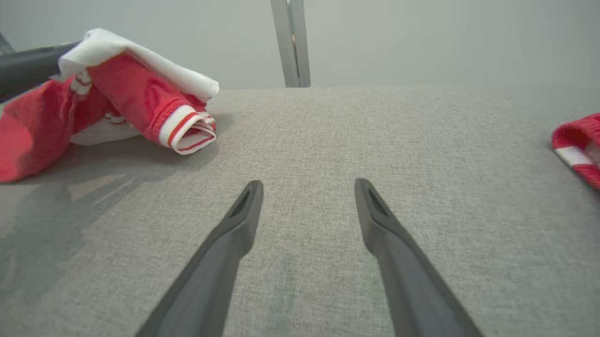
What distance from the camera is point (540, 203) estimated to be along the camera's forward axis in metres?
0.144

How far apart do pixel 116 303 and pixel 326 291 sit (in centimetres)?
12.3

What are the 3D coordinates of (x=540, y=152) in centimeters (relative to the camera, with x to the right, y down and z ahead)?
(19.6, -1.2, 17.9)

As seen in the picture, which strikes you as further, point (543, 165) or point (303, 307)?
point (543, 165)

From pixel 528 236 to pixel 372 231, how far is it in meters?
0.120

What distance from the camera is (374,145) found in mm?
205

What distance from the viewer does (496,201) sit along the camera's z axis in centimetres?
14.9

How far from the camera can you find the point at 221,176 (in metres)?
0.197

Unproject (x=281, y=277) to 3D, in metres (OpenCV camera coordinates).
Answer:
(-0.010, 0.062, 0.129)

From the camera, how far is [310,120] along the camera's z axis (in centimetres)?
25.2

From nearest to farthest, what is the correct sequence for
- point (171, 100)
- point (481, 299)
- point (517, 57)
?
point (481, 299) < point (171, 100) < point (517, 57)

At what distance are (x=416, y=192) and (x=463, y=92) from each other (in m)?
0.198

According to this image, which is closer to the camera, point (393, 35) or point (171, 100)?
point (171, 100)

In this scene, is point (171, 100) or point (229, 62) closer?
point (171, 100)

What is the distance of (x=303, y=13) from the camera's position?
21.22 inches

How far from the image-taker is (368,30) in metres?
0.536

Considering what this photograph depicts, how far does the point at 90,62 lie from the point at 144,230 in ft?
0.409

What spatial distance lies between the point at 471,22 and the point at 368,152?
520 millimetres

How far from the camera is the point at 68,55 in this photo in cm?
14.4

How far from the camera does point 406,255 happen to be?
0.224ft

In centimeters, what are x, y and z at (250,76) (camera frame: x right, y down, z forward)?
(-14.0, -26.3, 66.5)

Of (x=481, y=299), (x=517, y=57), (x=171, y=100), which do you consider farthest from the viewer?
(x=517, y=57)

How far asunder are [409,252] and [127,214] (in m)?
0.201
